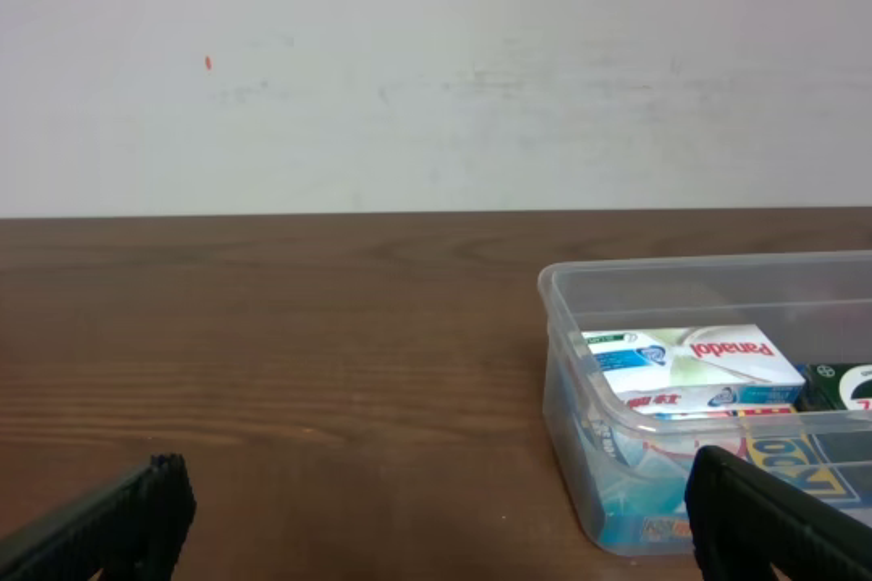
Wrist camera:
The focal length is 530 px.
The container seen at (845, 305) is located 0.351 meters from the end effector's fingertips.
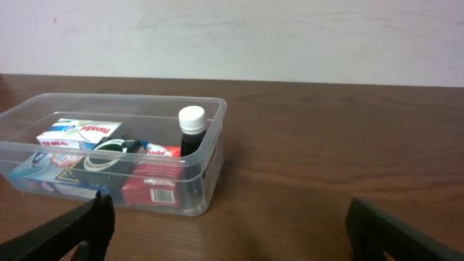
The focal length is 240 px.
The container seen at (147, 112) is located 0.291 meters from the end effector's fingertips.
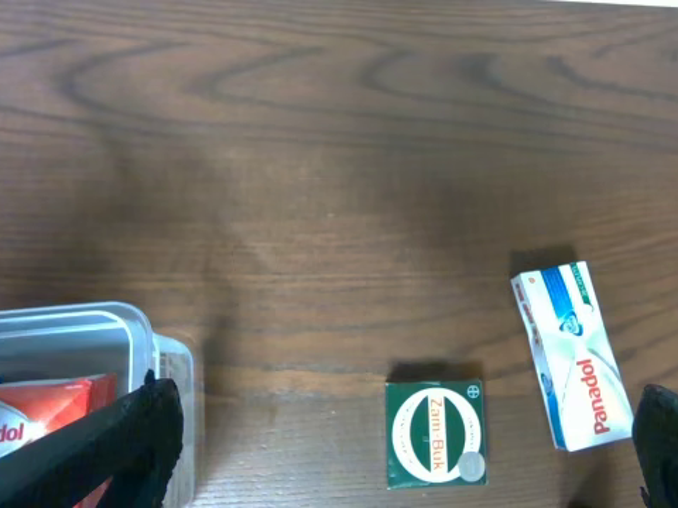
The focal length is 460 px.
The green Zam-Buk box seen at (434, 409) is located 0.207 meters from the end effector's fingertips.
